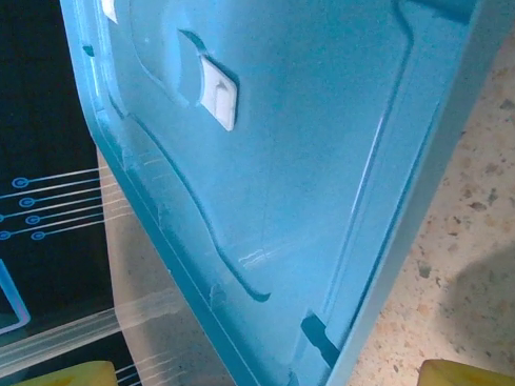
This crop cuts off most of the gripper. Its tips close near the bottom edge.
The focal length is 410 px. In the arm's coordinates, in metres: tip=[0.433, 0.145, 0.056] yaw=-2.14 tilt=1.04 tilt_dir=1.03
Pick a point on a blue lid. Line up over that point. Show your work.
Blue lid: at (291, 130)
Spot straight below the gripper: (403, 316)
Gap right in the picture: about -0.048 m
Gap up in the picture: about 0.042 m
Picture right, in the arm's axes = (cos(yaw), sin(yaw)) = (cos(-2.14), sin(-2.14)) = (-0.539, -0.842)
Picture up, in the arm's axes = (-sin(yaw), cos(yaw)) = (0.842, -0.539)
Move = gap right * picture right + gap up * picture up = -0.048 * (-0.539, -0.842) + 0.042 * (0.842, -0.539) = (0.061, 0.018) m
New position = tip + move = (0.433, 0.145) + (0.061, 0.018) = (0.494, 0.163) m
Length of the move = sqrt(0.061^2 + 0.018^2) = 0.064 m
Lined up before moving (within 0.02 m)? 0.064 >= 0.02, so no
